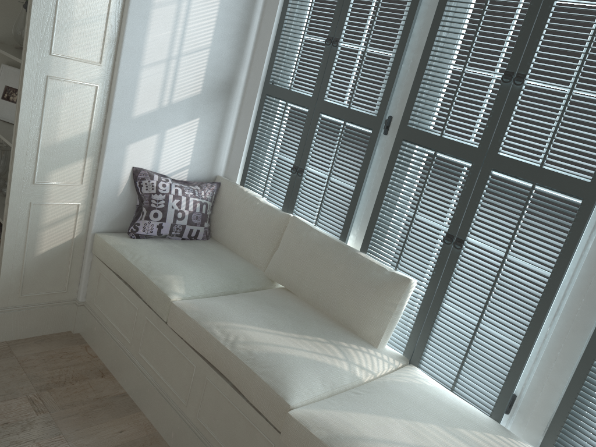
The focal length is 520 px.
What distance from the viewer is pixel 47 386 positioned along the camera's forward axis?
2.43 metres

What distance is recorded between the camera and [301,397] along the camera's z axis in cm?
180

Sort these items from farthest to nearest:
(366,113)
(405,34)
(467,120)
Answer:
1. (366,113)
2. (405,34)
3. (467,120)

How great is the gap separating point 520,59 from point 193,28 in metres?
1.62

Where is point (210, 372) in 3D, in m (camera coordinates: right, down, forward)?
(-0.35, 0.60, 2.06)

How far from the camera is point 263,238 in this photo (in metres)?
2.77

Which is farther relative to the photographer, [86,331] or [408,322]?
[86,331]

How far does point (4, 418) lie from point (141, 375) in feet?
1.88

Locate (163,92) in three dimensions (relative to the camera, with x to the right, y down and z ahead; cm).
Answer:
(-71, -69, 271)

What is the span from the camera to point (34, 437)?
83.4 inches

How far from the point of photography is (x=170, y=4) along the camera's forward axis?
2.56 meters

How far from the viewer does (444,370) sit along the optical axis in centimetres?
219

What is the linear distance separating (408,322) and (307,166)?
0.95m

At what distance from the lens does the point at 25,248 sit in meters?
2.55

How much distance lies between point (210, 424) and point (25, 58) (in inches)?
68.7

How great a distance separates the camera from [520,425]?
2018 mm

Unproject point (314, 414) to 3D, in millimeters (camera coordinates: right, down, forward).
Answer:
(55, 636, 1722)

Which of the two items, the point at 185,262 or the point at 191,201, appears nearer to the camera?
the point at 185,262

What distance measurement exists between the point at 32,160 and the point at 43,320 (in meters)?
0.89

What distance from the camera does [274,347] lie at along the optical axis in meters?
2.01

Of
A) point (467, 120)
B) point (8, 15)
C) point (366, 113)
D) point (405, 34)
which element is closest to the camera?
point (467, 120)

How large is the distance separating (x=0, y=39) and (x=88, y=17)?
3.16 feet

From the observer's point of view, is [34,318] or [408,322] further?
[34,318]
